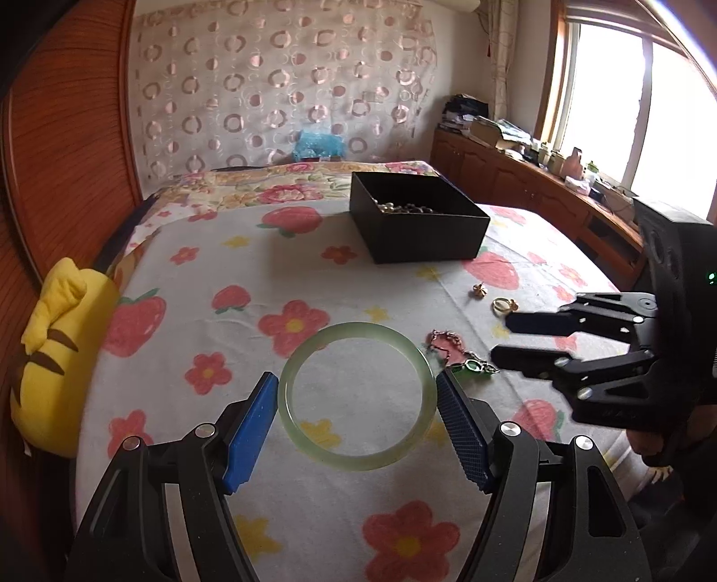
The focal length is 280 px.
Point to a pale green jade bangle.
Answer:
[295,421]

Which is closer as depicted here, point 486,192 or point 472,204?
point 472,204

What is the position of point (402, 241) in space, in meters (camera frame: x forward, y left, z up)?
(0.260, -0.043, 0.061)

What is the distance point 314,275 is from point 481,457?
21.5 cm

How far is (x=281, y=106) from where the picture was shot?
5.082ft

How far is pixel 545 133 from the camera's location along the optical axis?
1364 mm

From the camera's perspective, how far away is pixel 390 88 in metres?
1.608

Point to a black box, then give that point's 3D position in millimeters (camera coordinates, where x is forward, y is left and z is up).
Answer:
[416, 221], at (246, -55, 78)

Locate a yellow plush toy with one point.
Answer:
[58,358]

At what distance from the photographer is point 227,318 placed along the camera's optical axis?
0.676 feet

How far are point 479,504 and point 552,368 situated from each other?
0.090m

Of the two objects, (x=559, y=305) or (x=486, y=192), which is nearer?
(x=559, y=305)

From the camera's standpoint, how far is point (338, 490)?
0.412 feet

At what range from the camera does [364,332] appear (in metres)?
0.133

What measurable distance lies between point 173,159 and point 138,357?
6.962 feet

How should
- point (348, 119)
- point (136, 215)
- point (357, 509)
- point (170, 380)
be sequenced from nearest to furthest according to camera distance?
point (357, 509) → point (170, 380) → point (136, 215) → point (348, 119)

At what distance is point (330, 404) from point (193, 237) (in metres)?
0.266

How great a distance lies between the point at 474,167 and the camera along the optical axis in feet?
5.460

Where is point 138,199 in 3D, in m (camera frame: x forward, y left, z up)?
(0.887, 0.996, 0.477)

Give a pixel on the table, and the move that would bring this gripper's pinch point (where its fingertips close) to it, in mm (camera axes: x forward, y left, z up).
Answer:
[201,314], offset (76, 132, 27)

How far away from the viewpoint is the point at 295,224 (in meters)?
0.322
